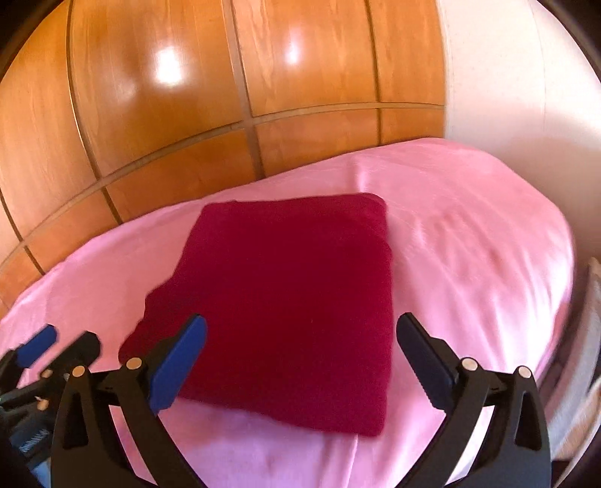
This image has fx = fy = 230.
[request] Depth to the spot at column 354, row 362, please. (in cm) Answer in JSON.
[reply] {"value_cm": 12.5}
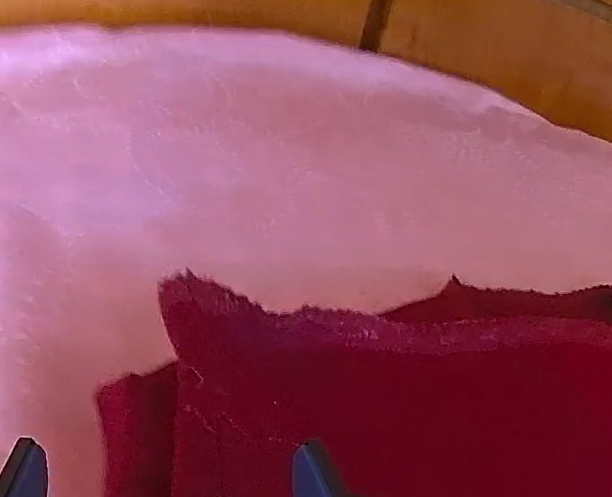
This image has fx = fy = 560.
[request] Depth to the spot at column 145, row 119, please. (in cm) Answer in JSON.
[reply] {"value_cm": 36.7}
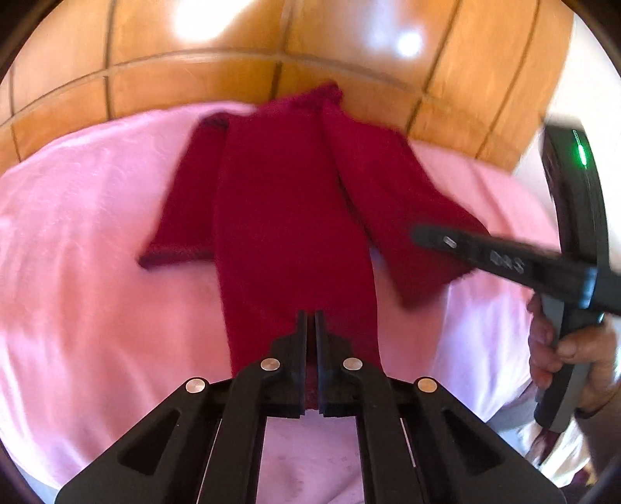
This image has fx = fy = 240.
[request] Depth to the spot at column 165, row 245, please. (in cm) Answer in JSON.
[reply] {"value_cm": 16.4}
